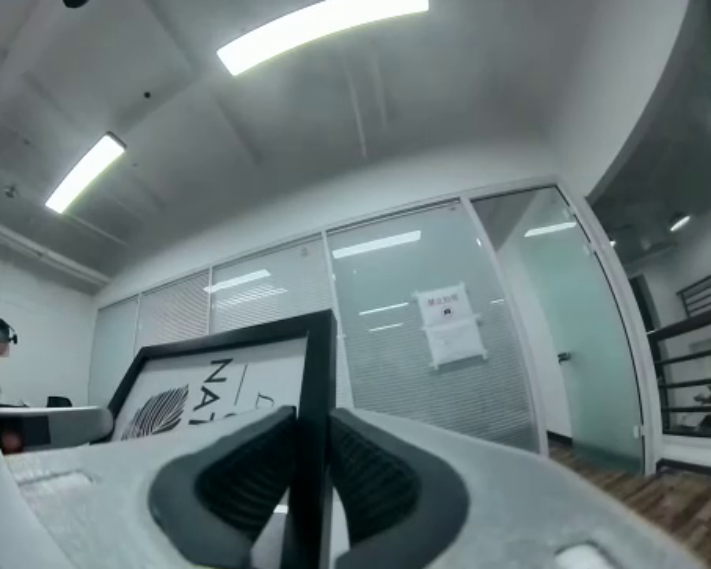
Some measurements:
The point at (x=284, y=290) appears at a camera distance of 1.70 m.
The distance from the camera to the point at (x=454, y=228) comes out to 1.69 m.
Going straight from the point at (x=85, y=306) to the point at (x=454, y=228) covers 4.36 m.
